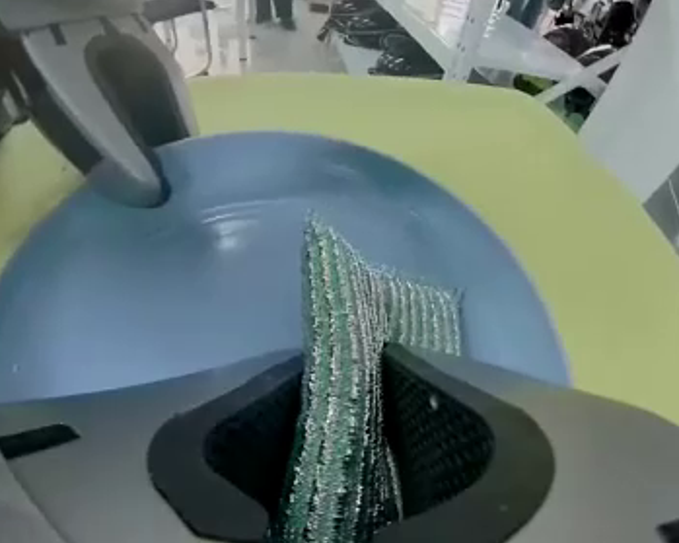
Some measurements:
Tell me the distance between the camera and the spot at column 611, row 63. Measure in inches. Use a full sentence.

The picture puts the spot at column 611, row 63 at a depth of 18 inches.

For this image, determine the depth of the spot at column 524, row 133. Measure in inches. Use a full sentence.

The spot at column 524, row 133 lies at roughly 10 inches from the camera.

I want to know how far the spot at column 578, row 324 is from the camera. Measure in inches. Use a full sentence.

Seen from the camera, the spot at column 578, row 324 lies at a depth of 6 inches.

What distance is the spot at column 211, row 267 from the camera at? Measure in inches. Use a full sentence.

The spot at column 211, row 267 appears at a camera distance of 6 inches.

